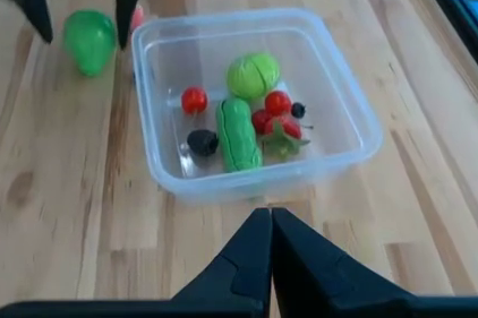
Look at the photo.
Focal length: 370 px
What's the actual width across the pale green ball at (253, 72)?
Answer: 4.8 centimeters.
